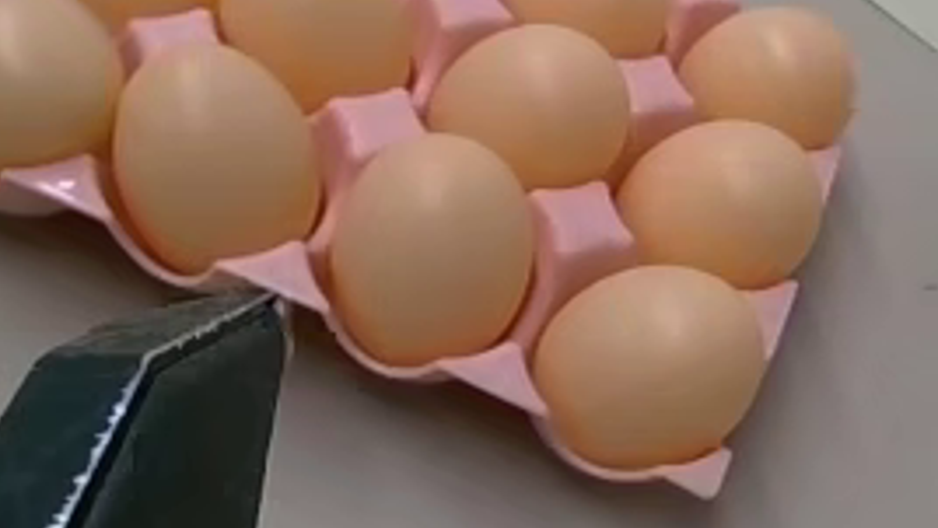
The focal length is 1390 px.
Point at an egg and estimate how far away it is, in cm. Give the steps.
Location: (432, 243)
Edge pixels: (432, 134), (432, 358)
Apparent span = 358 - 134 = 224 px
True span ≈ 4.3 cm
Depth = focal length * true span / apparent span = 1390 * 4.3 / 224 = 26.7 cm
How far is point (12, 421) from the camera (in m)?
0.070
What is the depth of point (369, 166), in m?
0.266
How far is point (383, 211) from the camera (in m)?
0.258
